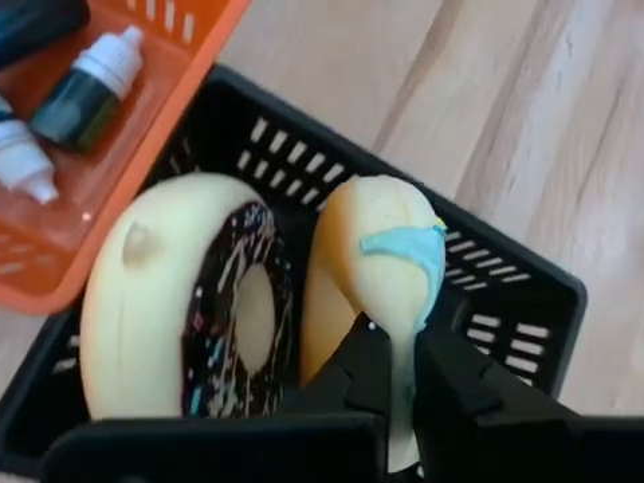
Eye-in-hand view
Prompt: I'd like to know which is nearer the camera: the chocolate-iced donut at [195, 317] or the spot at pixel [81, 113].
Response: the chocolate-iced donut at [195, 317]

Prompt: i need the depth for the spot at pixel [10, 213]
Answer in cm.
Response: 15.2 centimeters

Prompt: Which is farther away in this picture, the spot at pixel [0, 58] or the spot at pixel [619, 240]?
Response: the spot at pixel [619, 240]

